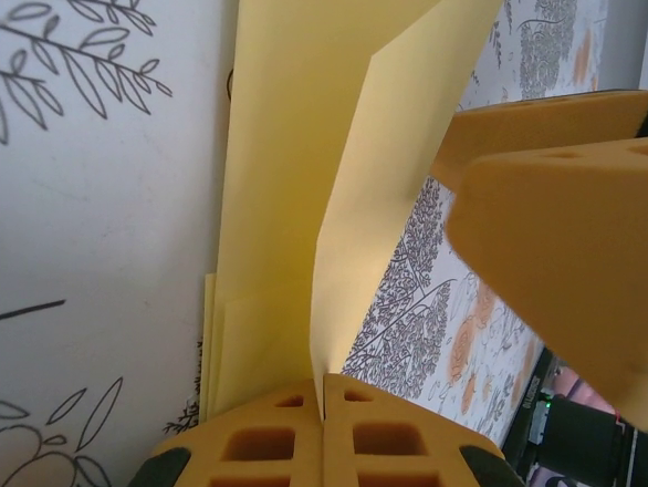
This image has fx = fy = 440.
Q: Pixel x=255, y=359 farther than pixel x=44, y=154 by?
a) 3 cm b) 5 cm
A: a
